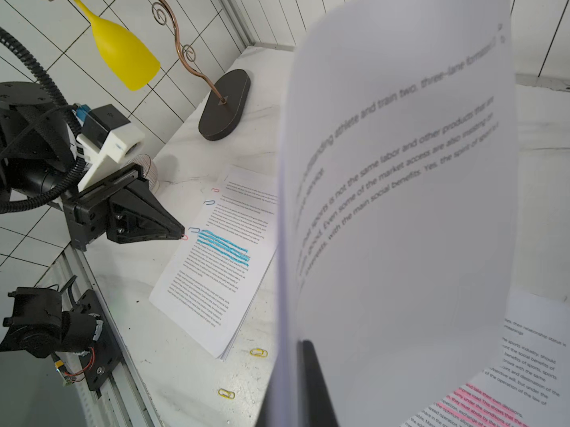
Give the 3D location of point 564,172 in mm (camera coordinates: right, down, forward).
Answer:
(353, -48, 325)

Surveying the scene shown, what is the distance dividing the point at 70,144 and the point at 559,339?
546 millimetres

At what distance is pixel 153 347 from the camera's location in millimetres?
479

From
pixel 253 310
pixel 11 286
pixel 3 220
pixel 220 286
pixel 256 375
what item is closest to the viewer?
pixel 256 375

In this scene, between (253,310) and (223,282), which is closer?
(253,310)

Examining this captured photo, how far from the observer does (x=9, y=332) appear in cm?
41.4

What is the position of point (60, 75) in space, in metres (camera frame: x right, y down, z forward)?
(-0.481, -0.277, 0.586)

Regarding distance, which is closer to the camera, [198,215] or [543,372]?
[543,372]

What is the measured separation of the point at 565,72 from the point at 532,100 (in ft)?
0.205

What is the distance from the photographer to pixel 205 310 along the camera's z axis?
0.463m

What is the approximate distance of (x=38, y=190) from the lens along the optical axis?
0.310 meters

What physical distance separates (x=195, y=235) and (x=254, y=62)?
19.42 inches

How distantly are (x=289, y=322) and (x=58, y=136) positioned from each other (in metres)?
0.330

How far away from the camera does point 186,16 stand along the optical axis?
705 mm

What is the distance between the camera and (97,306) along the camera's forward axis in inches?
22.60

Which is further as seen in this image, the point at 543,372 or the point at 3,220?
the point at 3,220

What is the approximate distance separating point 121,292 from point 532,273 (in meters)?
0.679

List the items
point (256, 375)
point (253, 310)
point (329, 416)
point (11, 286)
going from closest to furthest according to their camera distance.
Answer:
point (329, 416)
point (256, 375)
point (253, 310)
point (11, 286)

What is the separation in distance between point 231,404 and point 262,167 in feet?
1.245

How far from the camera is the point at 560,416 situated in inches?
9.71

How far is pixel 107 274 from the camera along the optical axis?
0.615 metres

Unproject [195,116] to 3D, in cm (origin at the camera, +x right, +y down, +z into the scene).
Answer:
(-25.1, -25.5, 75.4)

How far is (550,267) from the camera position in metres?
0.293
